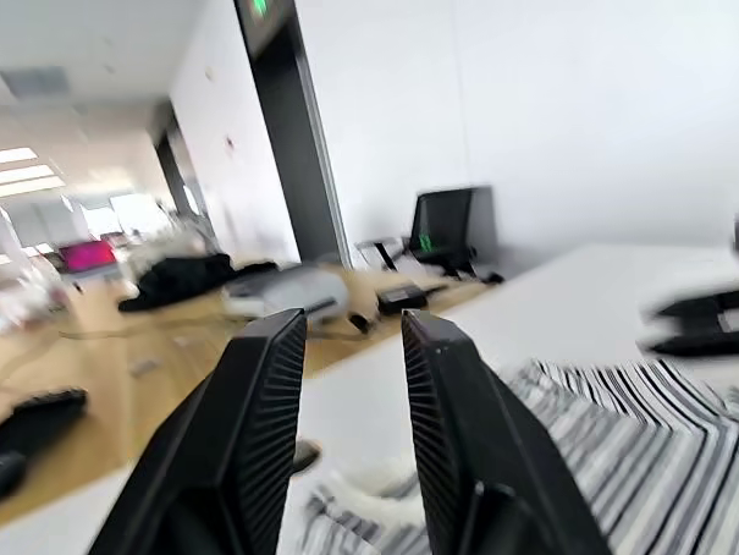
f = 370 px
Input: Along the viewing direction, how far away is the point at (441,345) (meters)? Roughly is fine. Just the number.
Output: 0.07
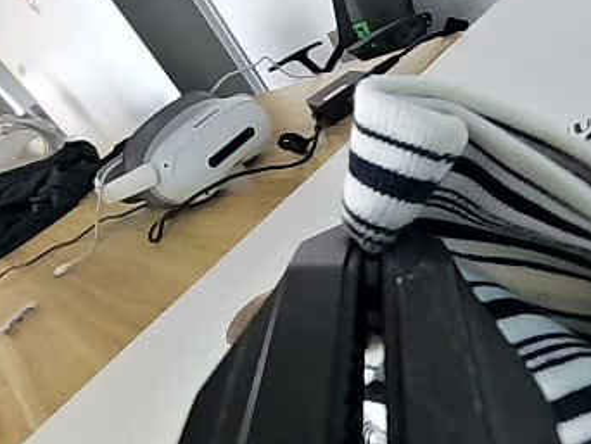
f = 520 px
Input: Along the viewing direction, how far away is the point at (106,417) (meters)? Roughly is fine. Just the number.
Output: 0.36
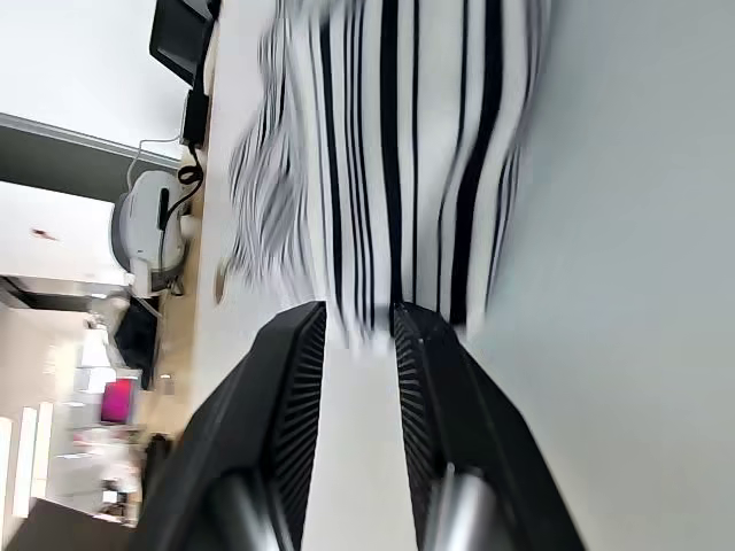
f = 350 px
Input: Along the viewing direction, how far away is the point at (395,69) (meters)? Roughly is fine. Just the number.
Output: 0.09
